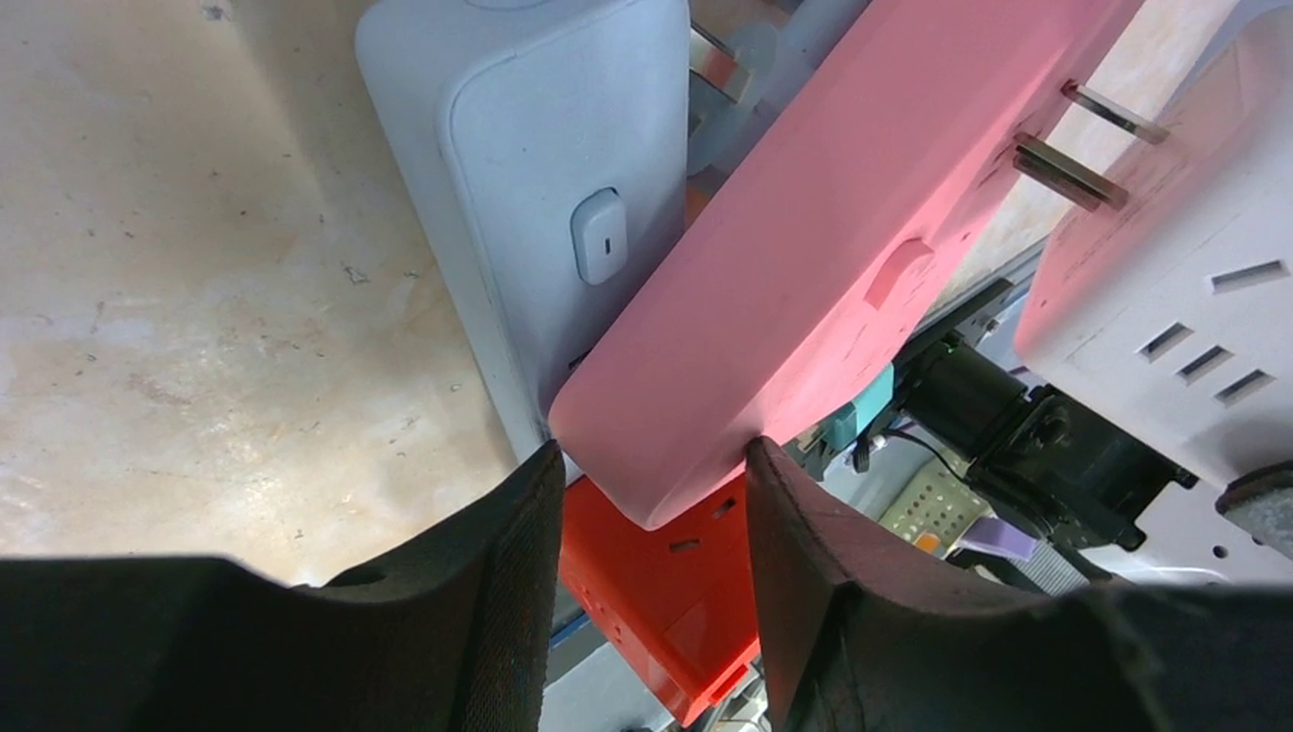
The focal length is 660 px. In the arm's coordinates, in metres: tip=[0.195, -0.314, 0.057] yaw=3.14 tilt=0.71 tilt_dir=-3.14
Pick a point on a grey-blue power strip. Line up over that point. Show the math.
Grey-blue power strip: at (534, 183)
Going straight down, the gripper lands at: (538, 332)
Offset right in the image ≈ -0.013 m
Offset up in the image ≈ 0.070 m
Image right, in the arm's axes = (cos(yaw), sin(yaw)) = (cos(3.14), sin(3.14)) = (-1.000, 0.002)
Image up, in the arm's axes = (-sin(yaw), cos(yaw)) = (-0.002, -1.000)
Move = offset right × image right + offset up × image up = -0.013 × (-1.000, 0.002) + 0.070 × (-0.002, -1.000) = (0.013, -0.070) m
Goal = tip + move = (0.195, -0.314) + (0.013, -0.070) = (0.208, -0.384) m
Distance to move = √(0.013² + (-0.070)²) = 0.071 m
Lined up already (within 0.02 m)? 0.071 ≥ 0.02, so no
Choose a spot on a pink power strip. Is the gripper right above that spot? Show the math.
Pink power strip: at (824, 260)
Going straight down, the gripper lands at: (538, 332)
Offset right in the image ≈ 0.025 m
Offset up in the image ≈ 0.052 m
Image right, in the arm's axes = (cos(yaw), sin(yaw)) = (cos(3.14), sin(3.14)) = (-1.000, 0.002)
Image up, in the arm's axes = (-sin(yaw), cos(yaw)) = (-0.002, -1.000)
Move = offset right × image right + offset up × image up = 0.025 × (-1.000, 0.002) + 0.052 × (-0.002, -1.000) = (-0.025, -0.052) m
Goal = tip + move = (0.195, -0.314) + (-0.025, -0.052) = (0.170, -0.366) m
Distance to move = √((-0.025)² + (-0.052)²) = 0.058 m
Lined up (within 0.02 m)? 0.058 ≥ 0.02, so no
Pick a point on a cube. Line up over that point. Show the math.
Cube: at (1190, 290)
Going straight down, the gripper lands at: (538, 332)
Offset right in the image ≈ 0.052 m
Offset up in the image ≈ 0.060 m
Image right, in the arm's axes = (cos(yaw), sin(yaw)) = (cos(3.14), sin(3.14)) = (-1.000, 0.002)
Image up, in the arm's axes = (-sin(yaw), cos(yaw)) = (-0.002, -1.000)
Move = offset right × image right + offset up × image up = 0.052 × (-1.000, 0.002) + 0.060 × (-0.002, -1.000) = (-0.052, -0.060) m
Goal = tip + move = (0.195, -0.314) + (-0.052, -0.060) = (0.143, -0.374) m
Distance to move = √((-0.052)² + (-0.060)²) = 0.079 m
Lined up already (within 0.02 m)? 0.079 ≥ 0.02, so no
